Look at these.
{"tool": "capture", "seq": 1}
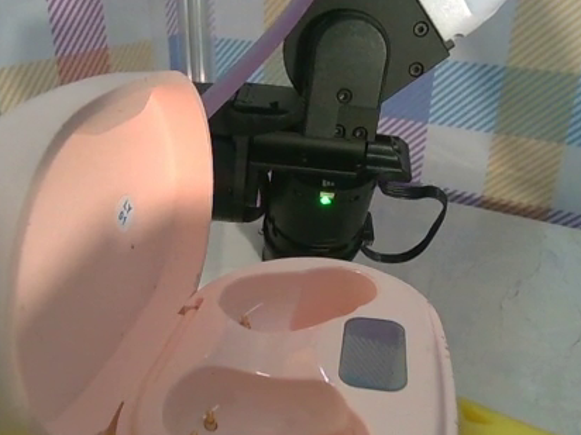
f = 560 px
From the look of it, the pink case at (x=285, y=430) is 0.064 m from the camera.
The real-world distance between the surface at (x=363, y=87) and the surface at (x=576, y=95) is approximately 0.539 m.
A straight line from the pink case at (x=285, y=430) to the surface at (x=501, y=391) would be 0.384 m long.
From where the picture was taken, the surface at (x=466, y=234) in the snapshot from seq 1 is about 0.630 m away.
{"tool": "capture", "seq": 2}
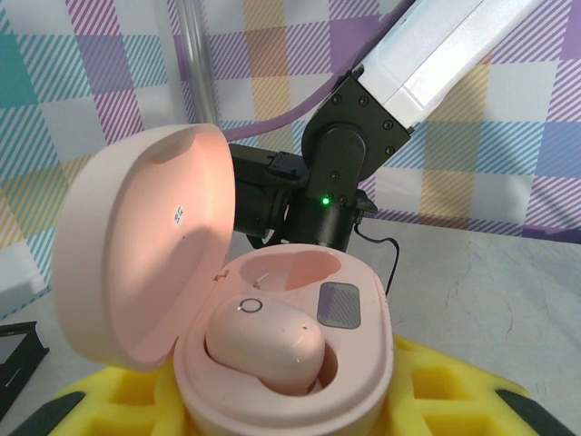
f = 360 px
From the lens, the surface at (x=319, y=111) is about 0.235 m away.
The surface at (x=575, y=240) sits 0.594 m from the camera.
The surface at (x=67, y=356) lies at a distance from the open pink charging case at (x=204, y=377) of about 0.433 m.
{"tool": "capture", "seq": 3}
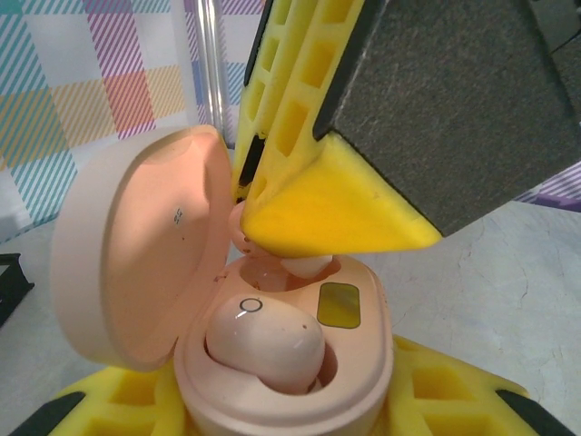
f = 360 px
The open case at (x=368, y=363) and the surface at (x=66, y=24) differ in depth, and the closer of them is the open case at (x=368, y=363).
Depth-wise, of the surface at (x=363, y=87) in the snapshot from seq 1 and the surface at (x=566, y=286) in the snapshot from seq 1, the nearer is the surface at (x=363, y=87) in the snapshot from seq 1.
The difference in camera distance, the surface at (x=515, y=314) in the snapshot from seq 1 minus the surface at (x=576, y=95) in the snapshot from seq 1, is -0.181 m.
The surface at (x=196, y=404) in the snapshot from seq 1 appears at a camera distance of 0.066 m.
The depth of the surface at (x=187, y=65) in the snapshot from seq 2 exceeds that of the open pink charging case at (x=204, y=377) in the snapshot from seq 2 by 0.701 m.
